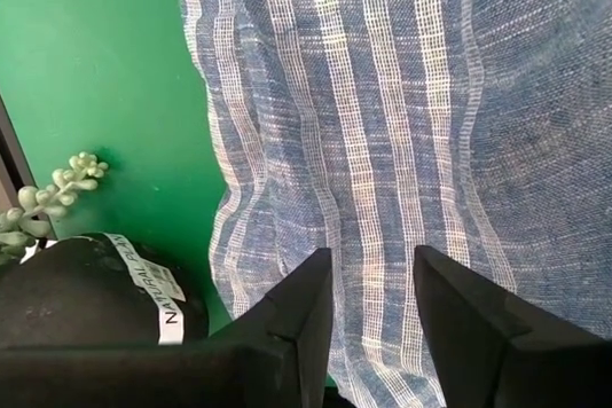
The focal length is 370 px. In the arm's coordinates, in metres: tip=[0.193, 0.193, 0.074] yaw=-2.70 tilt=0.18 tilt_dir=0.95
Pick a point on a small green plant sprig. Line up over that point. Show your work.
Small green plant sprig: pixel (8, 230)
Where the gripper would land: (380, 205)
Gap right in the image ≈ -0.165 m
Gap up in the image ≈ -0.017 m
Image right, in the arm's axes = (cos(yaw), sin(yaw)) = (cos(-2.70), sin(-2.70)) = (-0.904, -0.427)
Image up, in the arm's axes = (-sin(yaw), cos(yaw)) = (0.427, -0.904)
Move = gap right * image right + gap up * image up = -0.165 * (-0.904, -0.427) + (-0.017) * (0.427, -0.904) = (0.142, 0.086) m
Target = tip + move = (0.193, 0.193) + (0.142, 0.086) = (0.335, 0.279) m
Distance to move = sqrt(0.142^2 + 0.086^2) = 0.166 m
Lined up to begin with (within 0.02 m)? 0.166 >= 0.02, so no
